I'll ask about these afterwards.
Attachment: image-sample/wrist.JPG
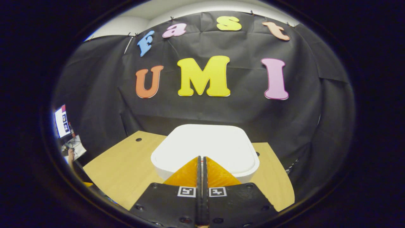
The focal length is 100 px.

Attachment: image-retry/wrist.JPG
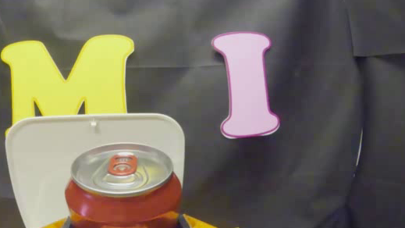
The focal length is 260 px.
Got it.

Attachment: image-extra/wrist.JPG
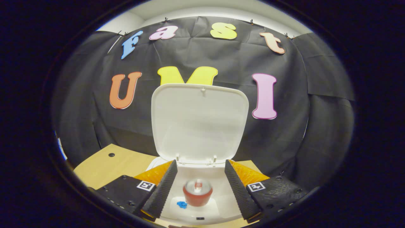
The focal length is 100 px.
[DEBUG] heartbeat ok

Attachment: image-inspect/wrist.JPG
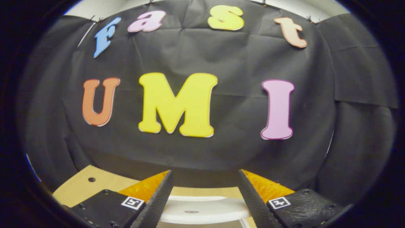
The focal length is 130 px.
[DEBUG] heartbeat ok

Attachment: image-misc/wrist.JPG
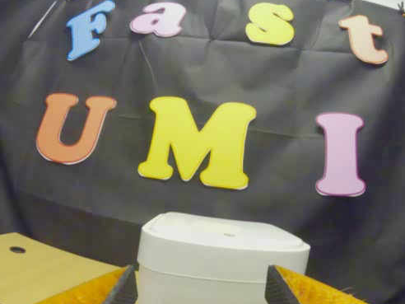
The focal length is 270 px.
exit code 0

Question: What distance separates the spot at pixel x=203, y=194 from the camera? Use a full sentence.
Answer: The z-distance from the camera to the spot at pixel x=203, y=194 is 79.0cm.

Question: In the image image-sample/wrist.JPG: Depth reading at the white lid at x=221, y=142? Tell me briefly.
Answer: The depth of the white lid at x=221, y=142 is 24.4cm.

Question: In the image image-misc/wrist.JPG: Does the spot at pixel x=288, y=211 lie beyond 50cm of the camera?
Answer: Yes

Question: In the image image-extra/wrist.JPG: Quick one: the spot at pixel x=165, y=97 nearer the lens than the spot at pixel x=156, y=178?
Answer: No

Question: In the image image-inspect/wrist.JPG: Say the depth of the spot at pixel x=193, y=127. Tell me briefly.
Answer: The camera depth at the spot at pixel x=193, y=127 is 53.7cm.

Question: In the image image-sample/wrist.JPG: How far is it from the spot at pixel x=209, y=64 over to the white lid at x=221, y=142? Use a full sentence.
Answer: From the spot at pixel x=209, y=64 to the white lid at x=221, y=142 it is 55.1cm.

